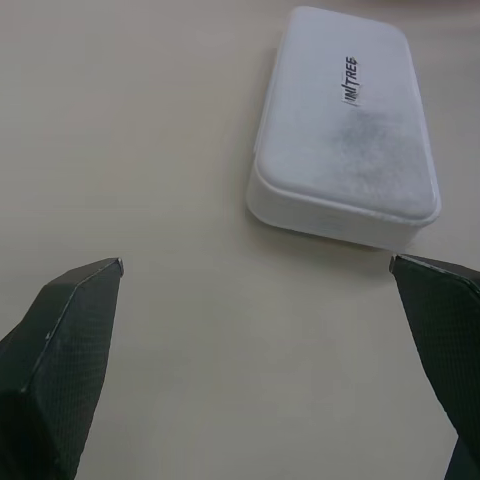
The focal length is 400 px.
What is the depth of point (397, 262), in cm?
9.8
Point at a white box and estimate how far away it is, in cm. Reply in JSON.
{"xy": [344, 128], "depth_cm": 19.0}
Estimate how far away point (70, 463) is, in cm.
6.4
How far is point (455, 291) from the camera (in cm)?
7.4
